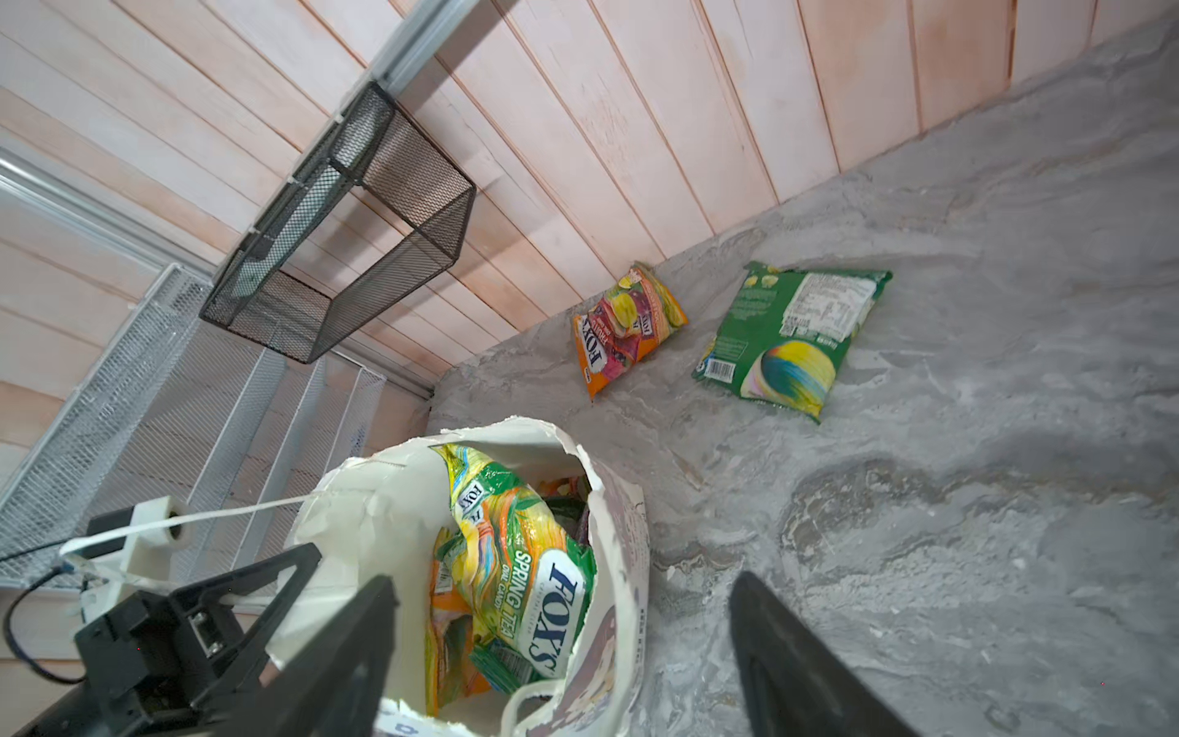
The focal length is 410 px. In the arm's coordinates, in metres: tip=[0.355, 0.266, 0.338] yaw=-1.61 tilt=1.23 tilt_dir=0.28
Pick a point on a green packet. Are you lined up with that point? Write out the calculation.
Green packet: at (796, 315)
Spot straight below the gripper: (853, 655)
Error right in the image ≈ 0.053 m, after correcting for the viewing angle (in raw pixels, the point is left of the landing spot)
Error up in the image ≈ 0.247 m
Image right, in the arm's axes = (cos(yaw), sin(yaw)) = (cos(-1.61), sin(-1.61)) = (-0.039, -0.999)
Image up, in the arm's axes = (-sin(yaw), cos(yaw)) = (0.999, -0.039)
Move = error right * image right + error up * image up = 0.053 * (-0.039, -0.999) + 0.247 * (0.999, -0.039) = (0.245, -0.063) m
New position = tip + move = (0.355, 0.266) + (0.245, -0.063) = (0.600, 0.203) m
Distance to move = sqrt(0.245^2 + (-0.063)^2) = 0.253 m
Lined up (within 0.02 m)? 0.253 >= 0.02, so no
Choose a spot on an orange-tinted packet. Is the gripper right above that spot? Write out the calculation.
Orange-tinted packet: at (636, 315)
Spot straight below the gripper: (853, 655)
Error right in the image ≈ -0.106 m
Error up in the image ≈ 0.339 m
Image right, in the arm's axes = (cos(yaw), sin(yaw)) = (cos(-1.61), sin(-1.61)) = (-0.039, -0.999)
Image up, in the arm's axes = (-sin(yaw), cos(yaw)) = (0.999, -0.039)
Move = error right * image right + error up * image up = -0.106 * (-0.039, -0.999) + 0.339 * (0.999, -0.039) = (0.343, 0.093) m
New position = tip + move = (0.355, 0.266) + (0.343, 0.093) = (0.698, 0.359) m
Distance to move = sqrt(0.343^2 + 0.093^2) = 0.355 m
Lined up (within 0.02 m)? 0.355 >= 0.02, so no
